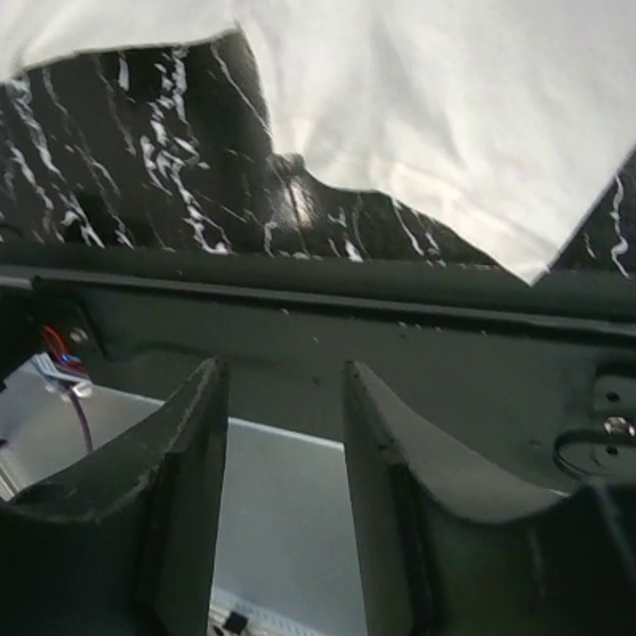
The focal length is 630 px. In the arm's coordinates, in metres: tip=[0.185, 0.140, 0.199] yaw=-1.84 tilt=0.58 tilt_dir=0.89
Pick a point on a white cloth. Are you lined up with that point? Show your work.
White cloth: at (467, 59)
Where the gripper would land: (501, 116)
Offset right in the image ≈ -0.018 m
Offset up in the image ≈ 0.023 m
Image right, in the arm's axes = (cos(yaw), sin(yaw)) = (cos(-1.84), sin(-1.84)) = (-0.266, -0.964)
Image up, in the arm's axes = (-sin(yaw), cos(yaw)) = (0.964, -0.266)
Move = offset right * image right + offset up * image up = -0.018 * (-0.266, -0.964) + 0.023 * (0.964, -0.266) = (0.027, 0.011) m
Target = tip + move = (0.185, 0.140) + (0.027, 0.011) = (0.212, 0.151) m
Length of the move = sqrt(0.027^2 + 0.011^2) = 0.029 m
Lined up (within 0.02 m)? 0.029 >= 0.02, so no
